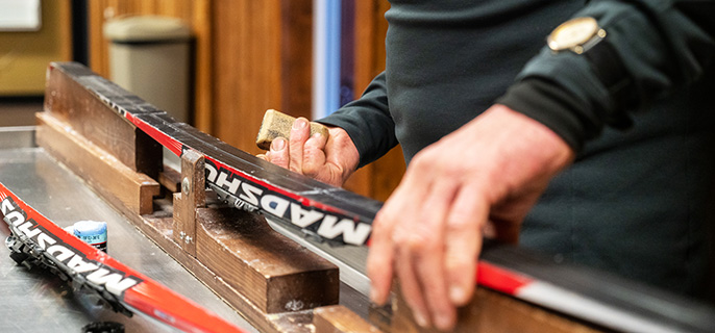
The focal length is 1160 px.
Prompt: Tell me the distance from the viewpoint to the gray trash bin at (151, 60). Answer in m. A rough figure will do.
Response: I'd estimate 4.28 m.

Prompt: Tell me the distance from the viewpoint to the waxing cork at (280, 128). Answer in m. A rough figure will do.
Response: I'd estimate 1.51 m.

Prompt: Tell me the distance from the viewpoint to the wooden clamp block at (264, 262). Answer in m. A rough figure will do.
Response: I'd estimate 1.26 m.

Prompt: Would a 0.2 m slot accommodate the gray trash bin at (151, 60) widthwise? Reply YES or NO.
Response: NO

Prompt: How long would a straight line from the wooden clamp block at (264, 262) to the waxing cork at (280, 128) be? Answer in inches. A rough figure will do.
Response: That's roughly 12 in.

